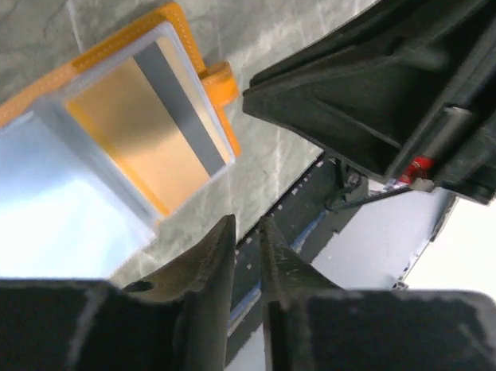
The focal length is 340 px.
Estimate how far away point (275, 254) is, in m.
0.097
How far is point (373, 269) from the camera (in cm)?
58.6
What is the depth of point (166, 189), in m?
0.194
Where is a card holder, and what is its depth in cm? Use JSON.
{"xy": [56, 182], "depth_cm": 15.2}
